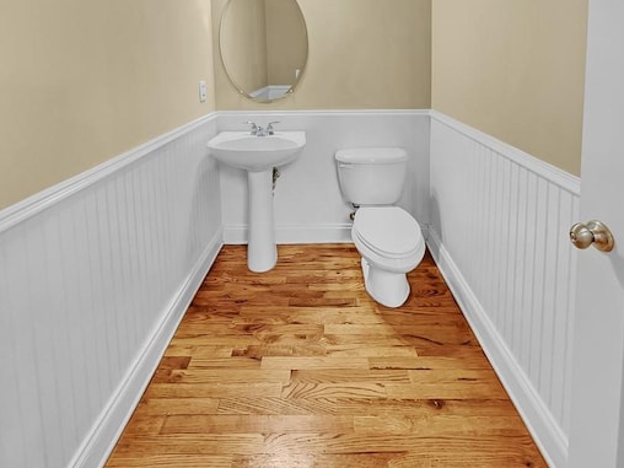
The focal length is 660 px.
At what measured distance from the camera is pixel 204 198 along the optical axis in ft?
12.1

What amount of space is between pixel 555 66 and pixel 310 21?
2238 mm

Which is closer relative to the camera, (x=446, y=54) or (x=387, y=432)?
(x=387, y=432)

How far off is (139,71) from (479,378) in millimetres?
1699

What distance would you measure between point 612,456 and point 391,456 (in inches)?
38.0

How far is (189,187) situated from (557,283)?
79.1 inches

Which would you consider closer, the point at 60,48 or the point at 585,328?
the point at 585,328

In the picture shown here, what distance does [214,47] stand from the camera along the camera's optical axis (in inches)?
155

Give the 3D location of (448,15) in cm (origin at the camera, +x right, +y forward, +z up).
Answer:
(71, 339, 113)

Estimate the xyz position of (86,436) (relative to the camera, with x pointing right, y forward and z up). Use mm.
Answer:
(-634, 1871, -569)

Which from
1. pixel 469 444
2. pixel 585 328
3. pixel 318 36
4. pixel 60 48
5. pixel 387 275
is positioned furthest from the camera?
pixel 318 36

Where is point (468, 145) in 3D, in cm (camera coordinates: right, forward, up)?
(71, 300, 40)

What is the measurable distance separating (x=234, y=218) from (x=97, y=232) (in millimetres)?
2243

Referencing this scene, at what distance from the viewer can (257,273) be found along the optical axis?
3.69 m

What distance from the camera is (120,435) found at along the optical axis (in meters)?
2.11

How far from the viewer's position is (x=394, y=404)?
89.5 inches

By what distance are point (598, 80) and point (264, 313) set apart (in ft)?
7.33

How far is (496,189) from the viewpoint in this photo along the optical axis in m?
2.50

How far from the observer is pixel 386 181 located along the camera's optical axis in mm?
3789

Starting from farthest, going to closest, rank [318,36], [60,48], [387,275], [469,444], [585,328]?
1. [318,36]
2. [387,275]
3. [469,444]
4. [60,48]
5. [585,328]

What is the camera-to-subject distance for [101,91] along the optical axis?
2.05 meters

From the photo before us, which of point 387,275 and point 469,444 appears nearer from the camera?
point 469,444

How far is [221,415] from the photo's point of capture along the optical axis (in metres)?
2.22
